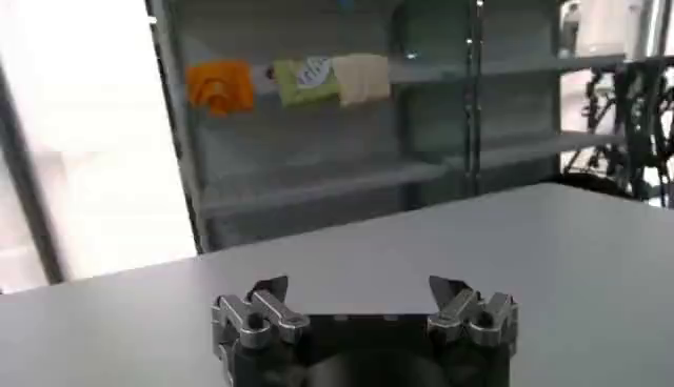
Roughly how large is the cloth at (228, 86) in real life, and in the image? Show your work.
Physical span ≈ 18.1 cm
Endpoints: (189, 90), (252, 85)
Apparent span = sqrt((252 - 189)^2 + (90 - 85)^2) = 63 px
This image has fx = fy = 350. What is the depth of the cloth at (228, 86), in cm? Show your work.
Depth = focal length * physical span / apparent span = 350 * 18.1 / 63 = 100.6 cm
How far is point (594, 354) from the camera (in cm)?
30.0
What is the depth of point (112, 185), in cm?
152.0
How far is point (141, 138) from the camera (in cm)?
150.3
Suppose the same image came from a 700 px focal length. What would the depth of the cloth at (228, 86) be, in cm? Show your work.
Depth = focal length * physical span / apparent span = 700 * 18.1 / 63 = 201.1 cm
